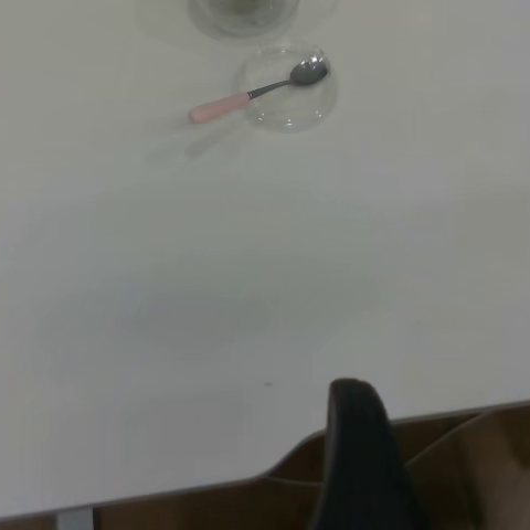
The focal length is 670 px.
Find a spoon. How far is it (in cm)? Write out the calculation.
Pixel: (311, 71)
Opposite edges: (193, 122), (326, 64)
Span in pixels = √((326 - 193)² + (122 - 64)²) = 145 px
Actual span ≈ 12.7 cm
Depth = focal length × actual span / span in pixels = 670 × 12.7 / 145 = 58.7 cm
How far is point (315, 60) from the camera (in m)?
0.59
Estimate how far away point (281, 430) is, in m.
0.46
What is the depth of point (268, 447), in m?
0.46
